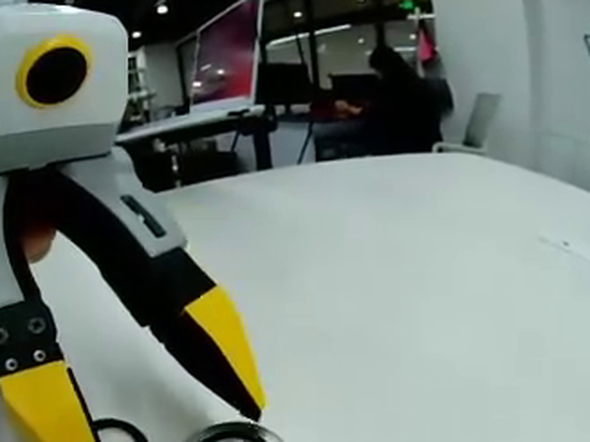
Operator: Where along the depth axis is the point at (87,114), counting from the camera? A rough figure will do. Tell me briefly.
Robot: About 13cm.
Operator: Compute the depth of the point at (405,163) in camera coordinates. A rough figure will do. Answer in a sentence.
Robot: It's 79cm away.
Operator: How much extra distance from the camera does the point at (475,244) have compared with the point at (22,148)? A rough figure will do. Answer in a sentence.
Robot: It's 25cm farther away.
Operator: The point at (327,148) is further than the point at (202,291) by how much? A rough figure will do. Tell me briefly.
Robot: About 197cm further away.
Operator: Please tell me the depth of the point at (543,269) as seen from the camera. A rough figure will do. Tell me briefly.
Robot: 31cm, roughly.
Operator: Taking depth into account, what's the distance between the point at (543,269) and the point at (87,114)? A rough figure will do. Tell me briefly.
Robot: 37cm or so.
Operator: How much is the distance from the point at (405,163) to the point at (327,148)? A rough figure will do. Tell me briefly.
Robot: ~134cm
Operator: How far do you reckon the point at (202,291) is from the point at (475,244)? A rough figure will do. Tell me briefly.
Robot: About 31cm apart.
